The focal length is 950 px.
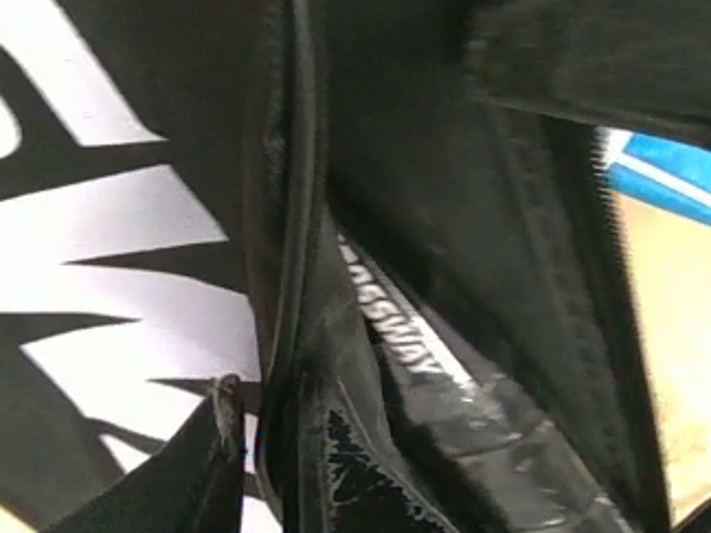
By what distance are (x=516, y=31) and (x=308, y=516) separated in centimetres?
5.8

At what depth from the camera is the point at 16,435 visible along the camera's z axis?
0.212m

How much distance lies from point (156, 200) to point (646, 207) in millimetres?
131

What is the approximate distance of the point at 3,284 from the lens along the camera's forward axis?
19.5 centimetres

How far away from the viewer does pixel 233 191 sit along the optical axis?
20.2 centimetres

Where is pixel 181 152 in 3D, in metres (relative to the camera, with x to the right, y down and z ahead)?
(-0.036, -0.024, 0.193)

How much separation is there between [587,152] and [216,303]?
98mm

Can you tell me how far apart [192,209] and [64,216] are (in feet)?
0.086

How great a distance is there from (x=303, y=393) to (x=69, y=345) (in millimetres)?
95

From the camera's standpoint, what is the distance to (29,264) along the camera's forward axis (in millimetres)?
195

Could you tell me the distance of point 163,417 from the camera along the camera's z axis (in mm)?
221

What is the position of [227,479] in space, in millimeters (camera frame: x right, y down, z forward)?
(-14, 24, 106)

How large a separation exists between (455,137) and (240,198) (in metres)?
0.073

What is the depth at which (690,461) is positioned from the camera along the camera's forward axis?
303mm

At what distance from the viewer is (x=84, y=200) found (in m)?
0.191

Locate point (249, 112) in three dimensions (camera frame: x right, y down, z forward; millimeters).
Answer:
(-22, -32, 193)

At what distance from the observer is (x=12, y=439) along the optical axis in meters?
0.212

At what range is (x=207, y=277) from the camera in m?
0.208
